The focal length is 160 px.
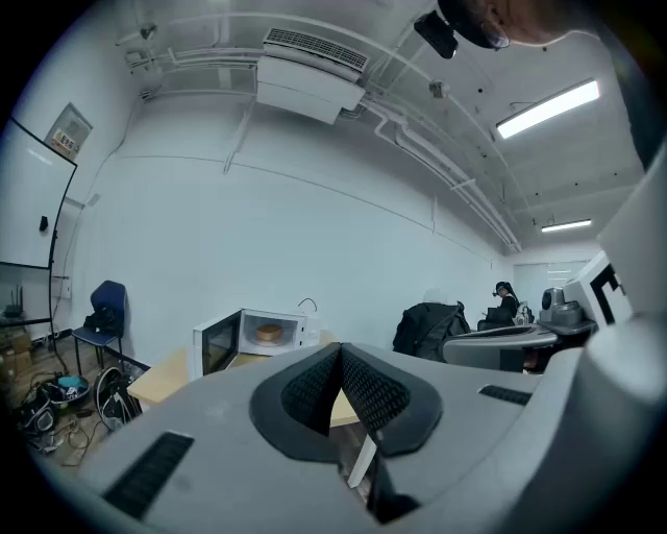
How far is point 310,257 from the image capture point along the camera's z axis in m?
1.36

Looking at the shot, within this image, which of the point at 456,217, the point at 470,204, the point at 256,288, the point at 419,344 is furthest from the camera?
the point at 456,217

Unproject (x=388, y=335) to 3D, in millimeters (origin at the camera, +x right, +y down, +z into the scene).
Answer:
(601, 786, 1659)

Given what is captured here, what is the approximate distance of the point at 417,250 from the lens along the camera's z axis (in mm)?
1873

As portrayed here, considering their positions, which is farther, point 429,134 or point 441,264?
point 441,264

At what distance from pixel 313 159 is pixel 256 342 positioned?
1647mm

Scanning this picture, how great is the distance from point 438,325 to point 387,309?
0.85 m

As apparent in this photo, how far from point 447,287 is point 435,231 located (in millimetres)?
888

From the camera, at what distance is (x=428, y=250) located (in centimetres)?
195.9

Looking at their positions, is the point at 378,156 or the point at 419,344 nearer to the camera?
the point at 419,344

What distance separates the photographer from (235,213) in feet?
3.71

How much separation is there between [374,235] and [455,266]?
171.4 cm

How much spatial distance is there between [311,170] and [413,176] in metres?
1.47

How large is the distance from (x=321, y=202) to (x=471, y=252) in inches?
116.11

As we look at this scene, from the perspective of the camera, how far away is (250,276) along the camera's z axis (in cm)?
116.9

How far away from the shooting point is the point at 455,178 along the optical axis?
1648mm

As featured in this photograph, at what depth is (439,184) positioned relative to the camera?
2.16 meters

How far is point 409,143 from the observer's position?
1.34 metres

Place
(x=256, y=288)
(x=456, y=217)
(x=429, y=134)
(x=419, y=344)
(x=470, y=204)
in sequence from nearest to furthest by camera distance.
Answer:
(x=419, y=344) < (x=256, y=288) < (x=429, y=134) < (x=470, y=204) < (x=456, y=217)

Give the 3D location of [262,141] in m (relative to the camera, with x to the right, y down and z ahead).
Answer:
(-0.717, -1.226, 1.222)

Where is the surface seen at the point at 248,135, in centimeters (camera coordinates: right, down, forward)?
(-85.7, -129.9, 117.0)

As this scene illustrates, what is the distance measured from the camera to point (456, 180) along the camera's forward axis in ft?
5.45

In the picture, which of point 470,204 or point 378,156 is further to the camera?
point 470,204
